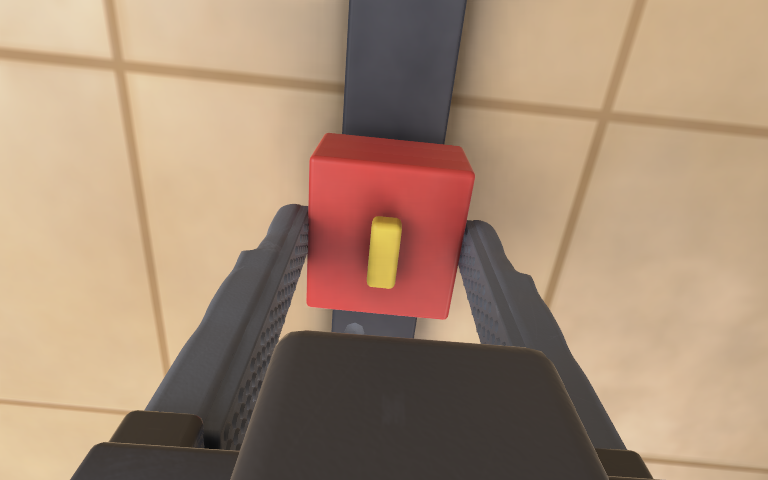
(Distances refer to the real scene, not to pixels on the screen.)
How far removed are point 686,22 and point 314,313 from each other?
0.736 feet

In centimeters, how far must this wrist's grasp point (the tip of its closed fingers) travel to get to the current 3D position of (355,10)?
8.6

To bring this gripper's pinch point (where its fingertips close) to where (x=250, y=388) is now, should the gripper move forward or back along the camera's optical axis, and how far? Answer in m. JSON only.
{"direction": "back", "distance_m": 0.078}

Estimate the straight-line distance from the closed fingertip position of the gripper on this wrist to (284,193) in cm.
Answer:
8.0

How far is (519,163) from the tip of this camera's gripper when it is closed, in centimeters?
8.7

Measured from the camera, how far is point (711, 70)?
0.642 ft

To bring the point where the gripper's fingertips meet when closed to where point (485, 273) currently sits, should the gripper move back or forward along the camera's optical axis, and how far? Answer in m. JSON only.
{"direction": "back", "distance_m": 0.038}

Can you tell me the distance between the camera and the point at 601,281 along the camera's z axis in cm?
24.4

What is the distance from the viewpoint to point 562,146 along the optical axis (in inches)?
8.36

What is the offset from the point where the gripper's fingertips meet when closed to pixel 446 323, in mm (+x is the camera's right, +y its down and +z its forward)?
(36, 51, 91)

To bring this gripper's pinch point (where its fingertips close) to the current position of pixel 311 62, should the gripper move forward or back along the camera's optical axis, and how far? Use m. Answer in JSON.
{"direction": "forward", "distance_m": 0.030}

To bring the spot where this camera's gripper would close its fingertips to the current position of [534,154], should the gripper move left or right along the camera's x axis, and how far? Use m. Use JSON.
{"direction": "right", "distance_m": 0.071}

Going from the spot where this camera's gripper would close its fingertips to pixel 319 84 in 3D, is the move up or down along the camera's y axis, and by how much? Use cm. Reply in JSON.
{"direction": "up", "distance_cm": 6.7}

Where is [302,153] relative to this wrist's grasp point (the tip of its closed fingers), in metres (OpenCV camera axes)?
(-0.040, -0.039, 0.049)

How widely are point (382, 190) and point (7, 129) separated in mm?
196

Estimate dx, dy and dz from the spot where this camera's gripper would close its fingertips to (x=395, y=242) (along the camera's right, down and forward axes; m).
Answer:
(0.003, 0.004, -0.020)

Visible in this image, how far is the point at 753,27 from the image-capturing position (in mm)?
188

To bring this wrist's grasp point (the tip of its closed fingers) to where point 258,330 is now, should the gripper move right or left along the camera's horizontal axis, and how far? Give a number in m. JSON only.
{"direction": "left", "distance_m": 0.028}

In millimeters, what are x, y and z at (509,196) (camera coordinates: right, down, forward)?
(62, -22, 224)

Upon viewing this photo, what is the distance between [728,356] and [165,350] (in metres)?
0.336
